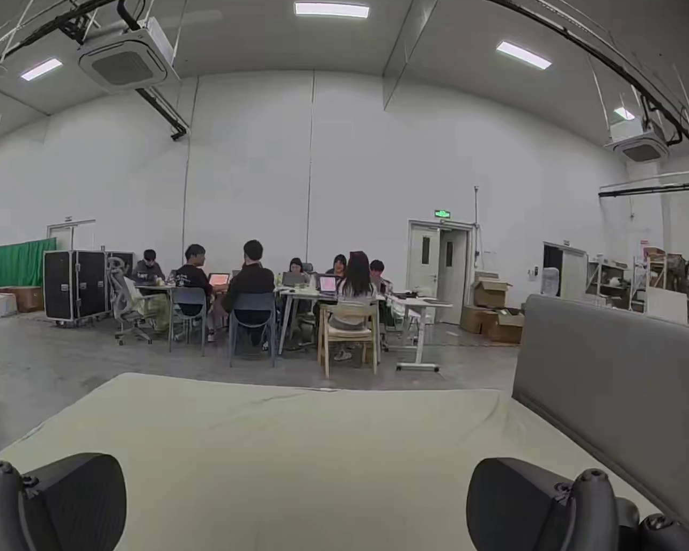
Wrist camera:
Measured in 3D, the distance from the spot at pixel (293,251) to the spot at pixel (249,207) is 1.26 meters.
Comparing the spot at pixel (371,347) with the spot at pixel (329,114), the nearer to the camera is the spot at pixel (371,347).
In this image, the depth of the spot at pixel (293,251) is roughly 6.03 meters.
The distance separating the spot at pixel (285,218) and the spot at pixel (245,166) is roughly 1.40 meters.
